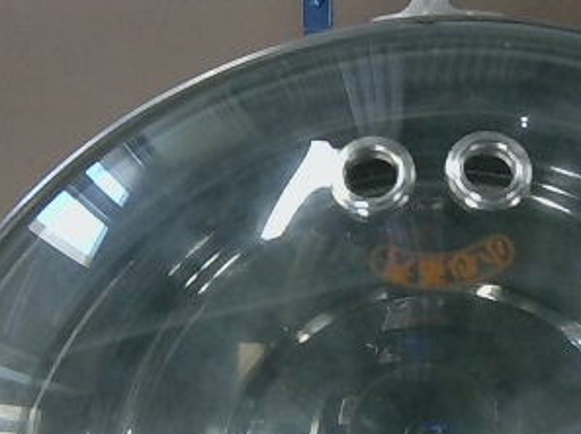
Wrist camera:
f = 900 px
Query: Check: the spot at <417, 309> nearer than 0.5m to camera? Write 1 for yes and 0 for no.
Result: 1
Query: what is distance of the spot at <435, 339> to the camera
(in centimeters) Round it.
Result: 26
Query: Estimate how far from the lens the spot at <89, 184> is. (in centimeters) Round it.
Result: 19
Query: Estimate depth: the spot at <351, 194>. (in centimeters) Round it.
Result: 22
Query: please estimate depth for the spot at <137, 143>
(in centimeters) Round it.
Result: 19
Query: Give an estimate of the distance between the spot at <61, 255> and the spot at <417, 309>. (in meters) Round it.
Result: 0.11
